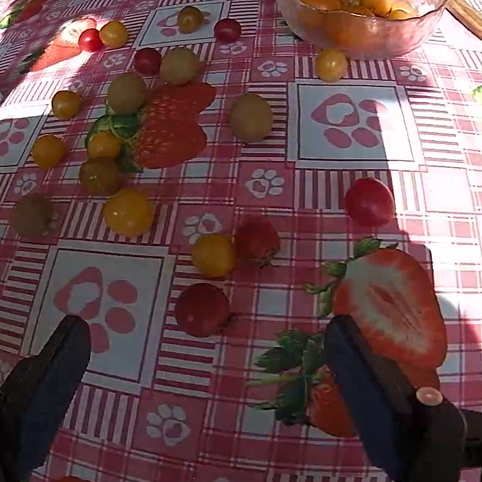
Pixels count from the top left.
narrower than 1.7in, the red tomato seen at 202,308? Yes or no? Answer: yes
Tell me the distance from the viewpoint to the red tomato seen at 202,308. Use a full sentence. Answer: The image puts the red tomato seen at 202,308 at a depth of 5.8in.
